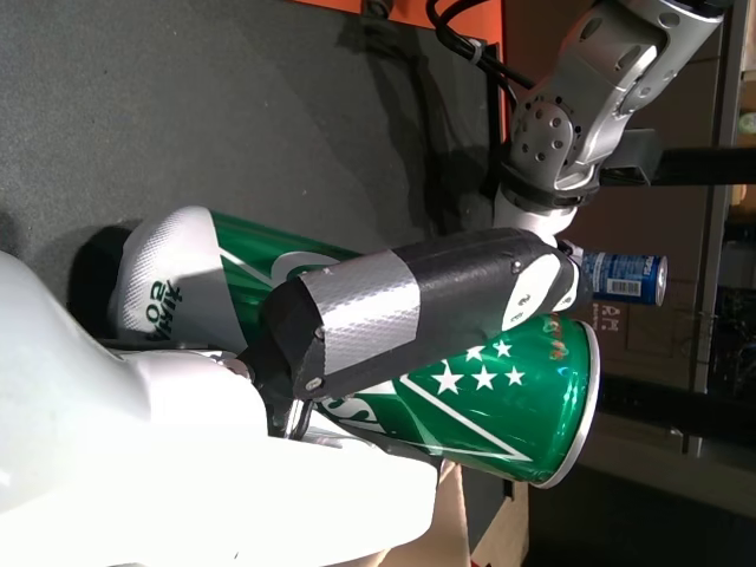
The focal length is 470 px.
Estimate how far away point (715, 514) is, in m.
2.02
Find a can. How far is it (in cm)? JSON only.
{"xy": [623, 278], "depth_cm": 46.8}
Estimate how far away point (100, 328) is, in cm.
17.3
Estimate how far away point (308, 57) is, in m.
0.24
